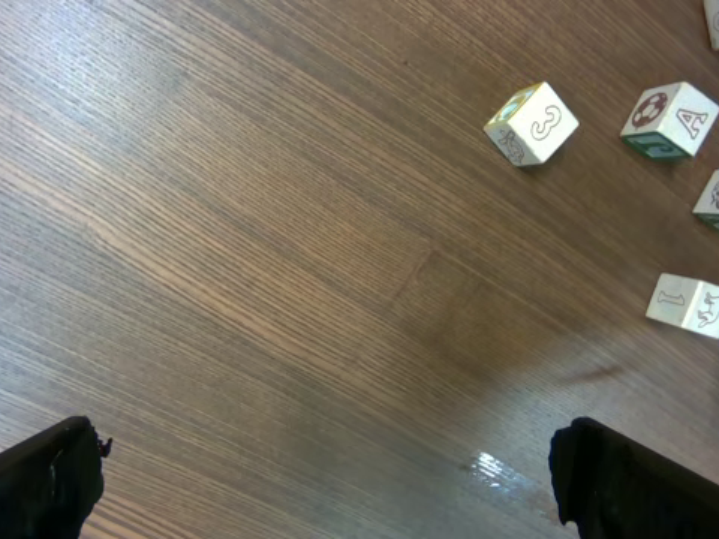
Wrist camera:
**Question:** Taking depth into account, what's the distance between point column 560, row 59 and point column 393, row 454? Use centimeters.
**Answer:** 25.7 cm

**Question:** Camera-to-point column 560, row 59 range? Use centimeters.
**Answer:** 28.9 cm

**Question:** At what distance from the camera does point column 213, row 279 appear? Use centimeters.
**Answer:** 26.4 cm

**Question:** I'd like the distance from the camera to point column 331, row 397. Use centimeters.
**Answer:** 28.8 cm

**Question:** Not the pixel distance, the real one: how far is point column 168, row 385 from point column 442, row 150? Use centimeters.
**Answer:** 20.4 cm

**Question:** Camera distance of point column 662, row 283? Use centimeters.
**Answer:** 32.0 cm

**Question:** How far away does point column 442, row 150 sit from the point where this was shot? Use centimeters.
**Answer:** 28.2 cm

